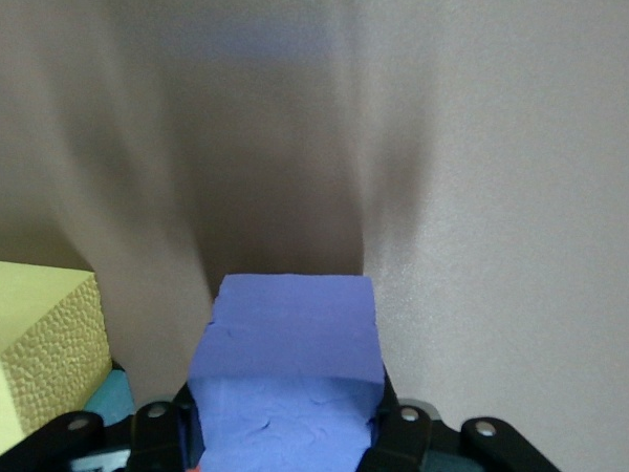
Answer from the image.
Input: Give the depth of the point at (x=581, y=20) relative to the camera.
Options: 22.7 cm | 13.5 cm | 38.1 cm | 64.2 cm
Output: 13.5 cm
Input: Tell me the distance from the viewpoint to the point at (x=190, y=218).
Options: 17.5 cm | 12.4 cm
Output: 17.5 cm
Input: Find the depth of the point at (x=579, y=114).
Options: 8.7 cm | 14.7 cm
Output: 14.7 cm
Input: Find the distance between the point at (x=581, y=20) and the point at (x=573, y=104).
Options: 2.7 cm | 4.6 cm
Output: 2.7 cm
